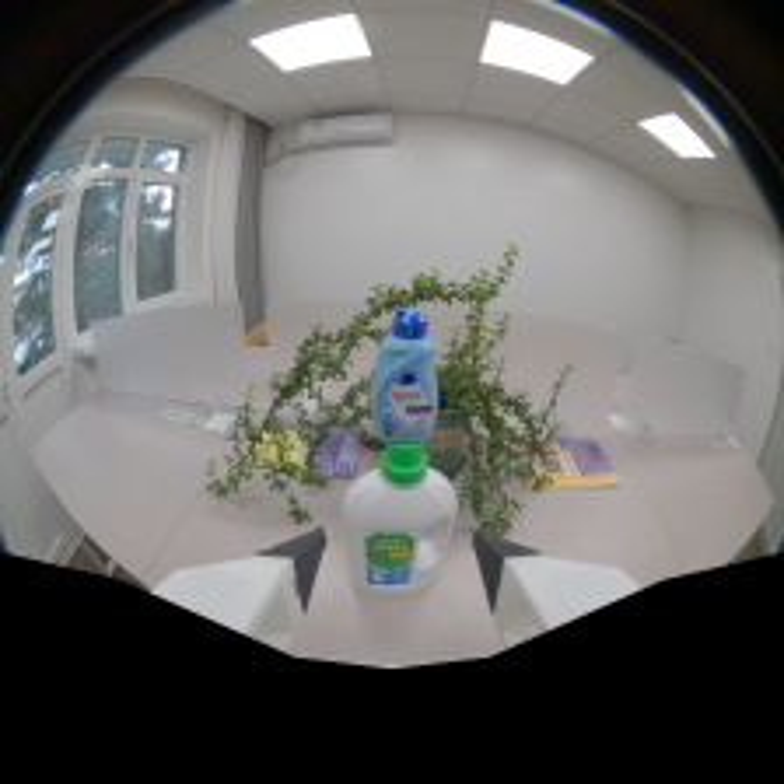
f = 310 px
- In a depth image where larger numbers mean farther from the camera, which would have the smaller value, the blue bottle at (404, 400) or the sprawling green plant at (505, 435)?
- The blue bottle
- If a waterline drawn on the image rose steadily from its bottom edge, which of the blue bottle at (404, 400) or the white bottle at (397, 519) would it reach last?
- The blue bottle
